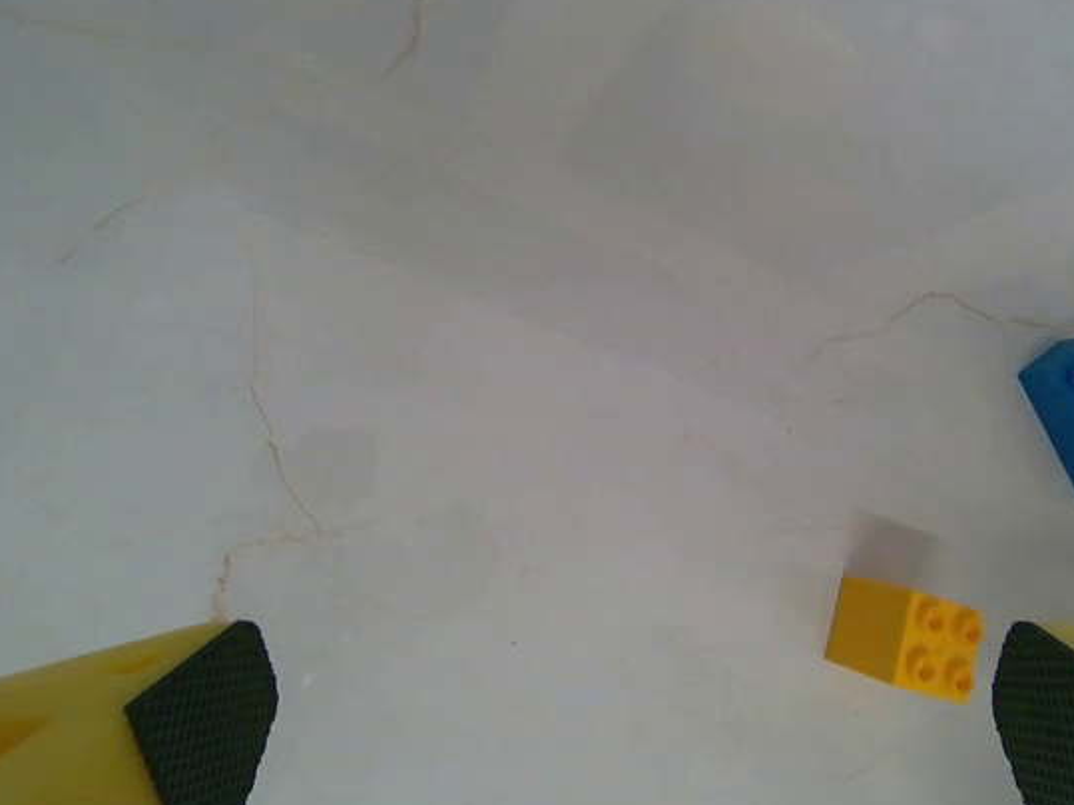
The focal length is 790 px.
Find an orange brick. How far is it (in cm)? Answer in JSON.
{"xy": [903, 636], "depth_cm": 25.3}
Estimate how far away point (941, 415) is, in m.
0.32
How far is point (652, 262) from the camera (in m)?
0.28
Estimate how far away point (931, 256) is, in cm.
32.2
